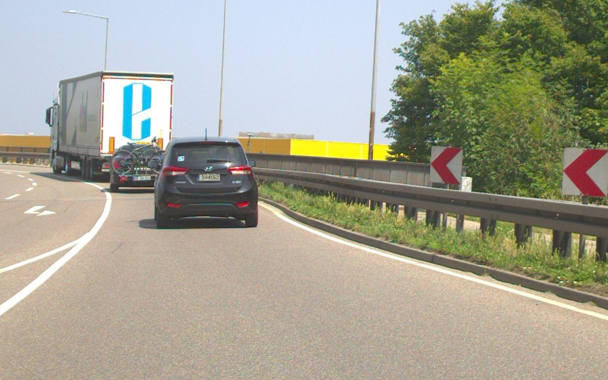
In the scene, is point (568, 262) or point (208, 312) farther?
point (568, 262)

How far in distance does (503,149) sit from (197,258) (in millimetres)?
13937

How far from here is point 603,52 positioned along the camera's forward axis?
43.3m

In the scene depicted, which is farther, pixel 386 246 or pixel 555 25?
pixel 555 25

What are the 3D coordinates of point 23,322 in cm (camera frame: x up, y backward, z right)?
(-109, -1336, -231)

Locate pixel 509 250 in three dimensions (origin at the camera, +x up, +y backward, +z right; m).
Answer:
(-0.68, -18.25, 2.33)

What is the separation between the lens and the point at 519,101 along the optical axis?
107 feet

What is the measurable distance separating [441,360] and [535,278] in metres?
5.72

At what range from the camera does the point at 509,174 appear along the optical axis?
32610 mm

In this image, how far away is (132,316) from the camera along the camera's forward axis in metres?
13.8

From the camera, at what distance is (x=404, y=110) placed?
4853 cm

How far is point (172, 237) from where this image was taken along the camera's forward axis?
2551cm

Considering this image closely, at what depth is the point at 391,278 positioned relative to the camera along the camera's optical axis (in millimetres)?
17986

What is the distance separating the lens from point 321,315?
46.1ft

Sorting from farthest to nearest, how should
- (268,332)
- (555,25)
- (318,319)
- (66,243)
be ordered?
(555,25)
(66,243)
(318,319)
(268,332)

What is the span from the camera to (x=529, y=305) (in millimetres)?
15066

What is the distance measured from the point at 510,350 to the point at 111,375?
3.15 metres

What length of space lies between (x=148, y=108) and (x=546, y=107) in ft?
88.3

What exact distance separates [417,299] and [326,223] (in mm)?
12818

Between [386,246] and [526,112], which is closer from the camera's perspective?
[386,246]

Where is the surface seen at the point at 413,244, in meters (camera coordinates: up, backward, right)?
(-0.74, -21.81, 1.48)

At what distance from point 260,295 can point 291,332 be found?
312 cm

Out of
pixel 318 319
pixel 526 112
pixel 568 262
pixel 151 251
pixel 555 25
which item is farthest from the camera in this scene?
pixel 555 25
